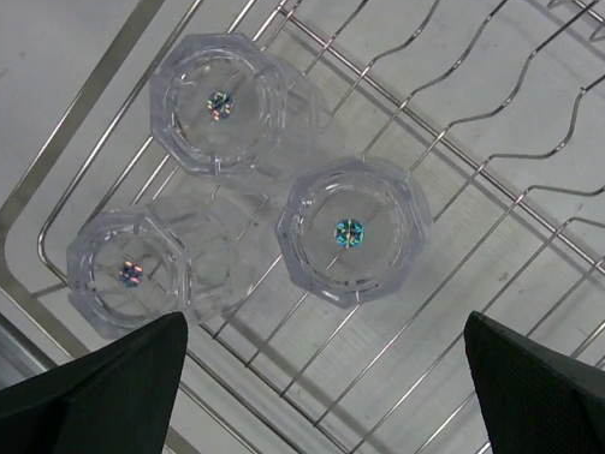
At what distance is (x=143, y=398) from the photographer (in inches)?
4.46

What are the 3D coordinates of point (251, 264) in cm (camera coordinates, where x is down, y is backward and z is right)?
(2.6, -32.7, -3.4)

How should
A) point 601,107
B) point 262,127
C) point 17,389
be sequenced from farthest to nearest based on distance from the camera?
1. point 601,107
2. point 262,127
3. point 17,389

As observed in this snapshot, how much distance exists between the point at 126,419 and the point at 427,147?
25.4 centimetres

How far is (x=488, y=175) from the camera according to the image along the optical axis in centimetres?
29.8

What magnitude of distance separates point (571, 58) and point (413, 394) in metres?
0.238

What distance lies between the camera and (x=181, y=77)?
21.8cm

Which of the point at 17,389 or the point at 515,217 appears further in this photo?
the point at 515,217

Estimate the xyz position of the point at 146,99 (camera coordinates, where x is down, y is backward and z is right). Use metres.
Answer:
(-0.091, -0.345, -0.111)

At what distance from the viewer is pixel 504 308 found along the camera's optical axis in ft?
0.988

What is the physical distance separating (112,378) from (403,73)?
26.9 centimetres

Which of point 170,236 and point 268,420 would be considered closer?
point 170,236

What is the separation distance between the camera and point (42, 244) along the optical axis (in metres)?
0.364

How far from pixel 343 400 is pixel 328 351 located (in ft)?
0.119

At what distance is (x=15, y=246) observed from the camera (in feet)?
1.208

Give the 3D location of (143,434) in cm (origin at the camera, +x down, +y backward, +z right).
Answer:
(5.0, -11.3, -3.8)

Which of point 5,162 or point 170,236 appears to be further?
point 5,162

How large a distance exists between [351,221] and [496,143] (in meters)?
0.145

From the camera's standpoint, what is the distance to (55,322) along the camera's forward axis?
24.9 centimetres

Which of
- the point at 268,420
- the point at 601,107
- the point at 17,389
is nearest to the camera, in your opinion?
the point at 17,389

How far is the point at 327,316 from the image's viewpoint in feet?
1.046

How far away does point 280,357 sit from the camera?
327 millimetres

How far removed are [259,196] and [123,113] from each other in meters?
0.118
